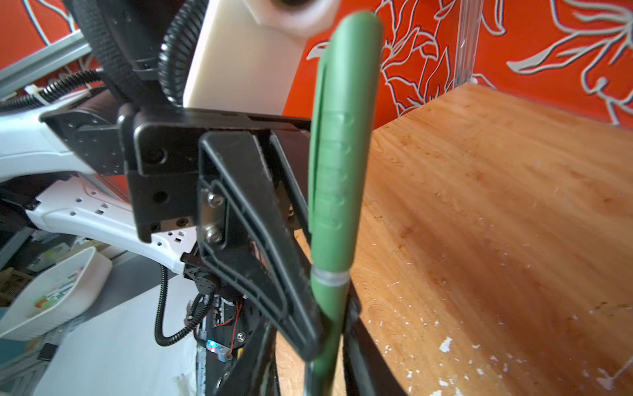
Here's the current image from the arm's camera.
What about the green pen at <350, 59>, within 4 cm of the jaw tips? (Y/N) N
